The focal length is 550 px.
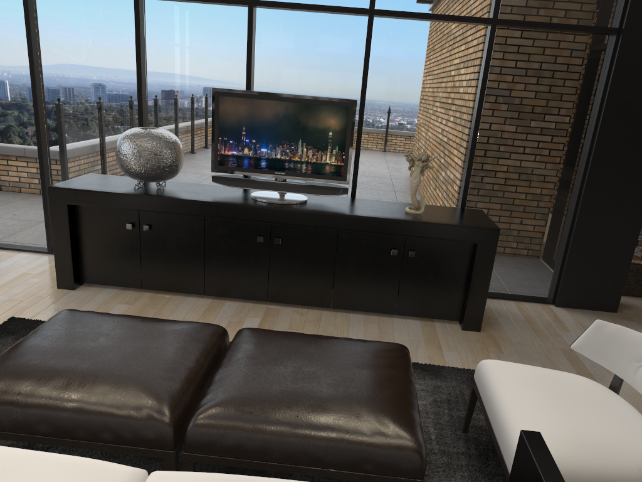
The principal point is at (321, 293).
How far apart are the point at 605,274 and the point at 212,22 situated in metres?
3.55

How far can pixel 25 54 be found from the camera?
4.21 m

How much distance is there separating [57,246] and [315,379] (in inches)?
104

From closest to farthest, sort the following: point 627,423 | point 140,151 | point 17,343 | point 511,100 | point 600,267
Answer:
point 627,423, point 17,343, point 140,151, point 511,100, point 600,267

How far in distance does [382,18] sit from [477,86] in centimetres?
84

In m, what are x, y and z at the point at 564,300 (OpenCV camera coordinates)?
(1.96, 0.05, 4.45)

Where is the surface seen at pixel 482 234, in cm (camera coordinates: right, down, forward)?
(106, -39, 362)

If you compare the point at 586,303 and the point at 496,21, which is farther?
the point at 586,303

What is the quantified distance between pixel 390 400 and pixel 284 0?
125 inches

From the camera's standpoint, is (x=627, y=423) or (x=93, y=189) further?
(x=93, y=189)

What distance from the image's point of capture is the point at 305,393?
1995 mm

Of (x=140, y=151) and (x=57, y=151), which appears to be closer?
(x=140, y=151)

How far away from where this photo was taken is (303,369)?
216 cm

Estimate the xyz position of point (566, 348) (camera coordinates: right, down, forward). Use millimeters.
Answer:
(1650, 366, 3720)

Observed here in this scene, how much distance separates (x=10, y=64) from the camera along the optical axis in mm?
4245

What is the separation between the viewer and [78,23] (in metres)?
4.11

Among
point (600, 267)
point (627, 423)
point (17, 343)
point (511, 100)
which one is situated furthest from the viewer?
point (600, 267)

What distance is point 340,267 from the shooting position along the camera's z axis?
12.7 ft

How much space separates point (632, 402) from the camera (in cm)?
310

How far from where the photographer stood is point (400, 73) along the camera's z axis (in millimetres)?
4054

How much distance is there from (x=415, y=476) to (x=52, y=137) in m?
4.01

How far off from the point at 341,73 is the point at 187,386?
2.90 meters

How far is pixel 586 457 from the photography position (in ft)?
6.04
